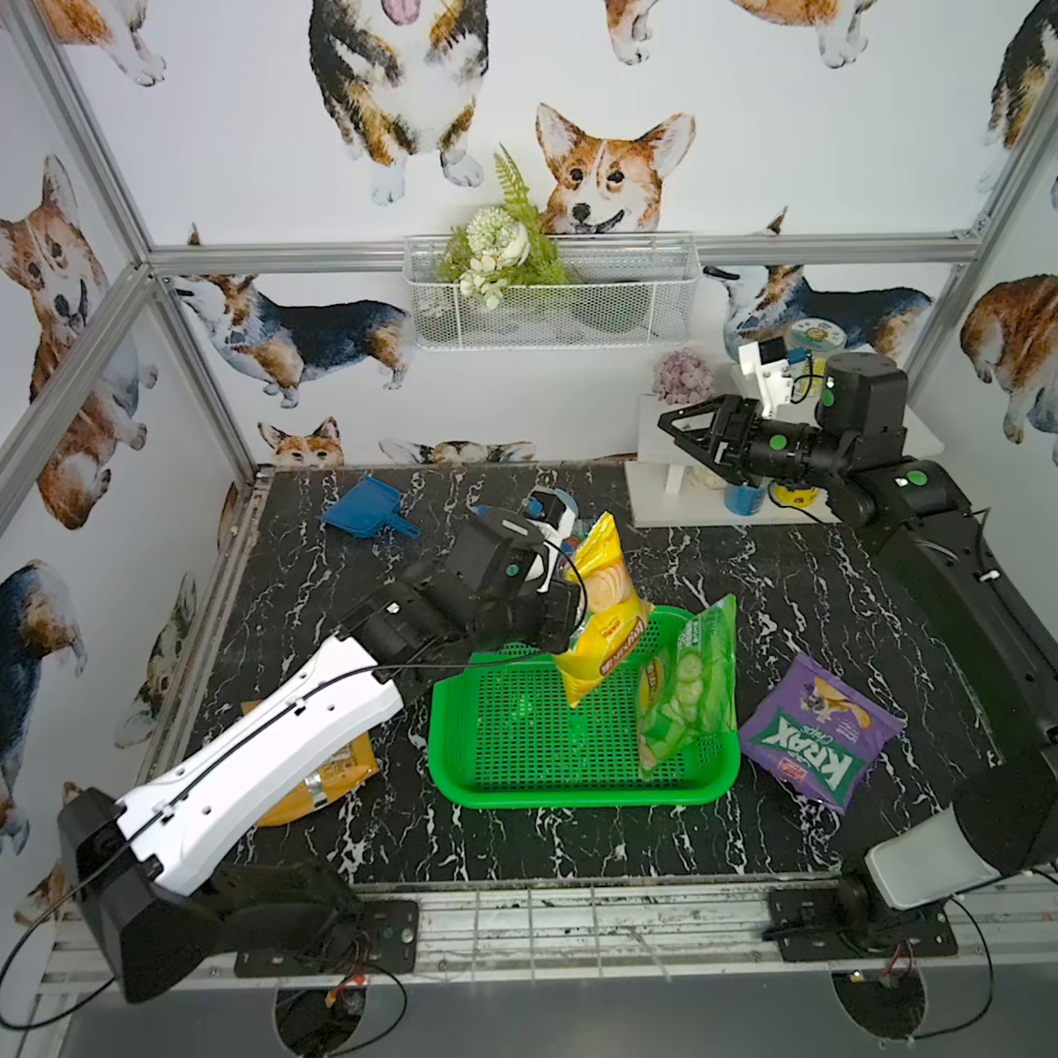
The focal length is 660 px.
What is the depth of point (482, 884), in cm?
79.7
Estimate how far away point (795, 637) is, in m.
1.003
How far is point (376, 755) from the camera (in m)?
0.890
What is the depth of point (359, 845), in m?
0.821
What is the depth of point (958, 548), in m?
0.508
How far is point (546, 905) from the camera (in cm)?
78.4
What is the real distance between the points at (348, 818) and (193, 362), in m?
0.737
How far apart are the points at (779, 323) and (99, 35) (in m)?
0.975
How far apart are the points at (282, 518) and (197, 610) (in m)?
0.204
